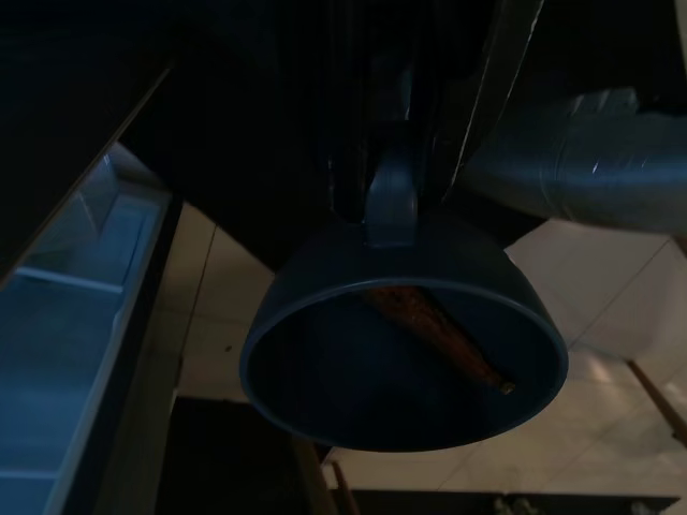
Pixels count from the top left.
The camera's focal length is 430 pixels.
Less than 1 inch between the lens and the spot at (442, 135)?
No.
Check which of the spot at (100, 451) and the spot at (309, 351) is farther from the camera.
The spot at (100, 451) is further.
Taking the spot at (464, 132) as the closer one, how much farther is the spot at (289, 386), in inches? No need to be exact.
3 inches, approximately.
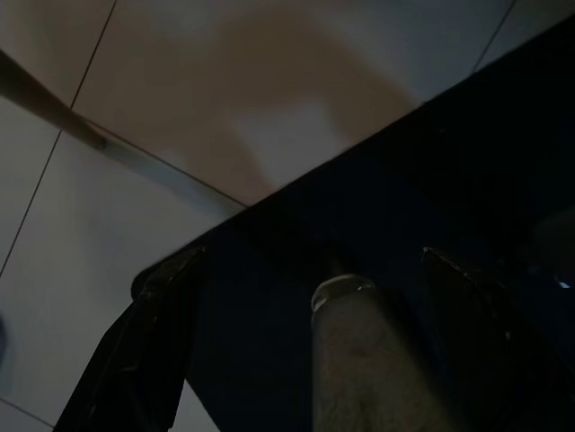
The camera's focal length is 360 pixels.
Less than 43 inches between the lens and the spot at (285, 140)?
Yes.
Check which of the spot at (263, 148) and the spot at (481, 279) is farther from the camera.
The spot at (263, 148) is further.
